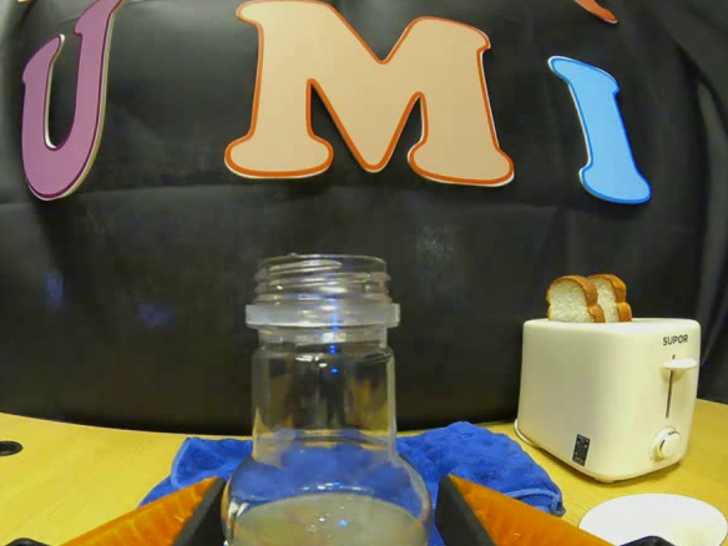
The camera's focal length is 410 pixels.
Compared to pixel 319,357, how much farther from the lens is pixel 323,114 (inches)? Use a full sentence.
Subtracting the depth of pixel 319,357 from that of pixel 323,114 gives 14.6in.
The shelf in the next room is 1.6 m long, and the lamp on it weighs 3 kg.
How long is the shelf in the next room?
1.6 m
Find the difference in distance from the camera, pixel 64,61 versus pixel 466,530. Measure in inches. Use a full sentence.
The distance from the camera to pixel 64,61 exceeds that to pixel 466,530 by 12.5in.
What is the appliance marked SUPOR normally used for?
Toasting bread
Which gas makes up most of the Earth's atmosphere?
Nitrogen
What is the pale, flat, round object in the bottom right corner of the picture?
A plate
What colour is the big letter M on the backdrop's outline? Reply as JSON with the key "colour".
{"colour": "orange"}
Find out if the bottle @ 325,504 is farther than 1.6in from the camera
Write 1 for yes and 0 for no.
1
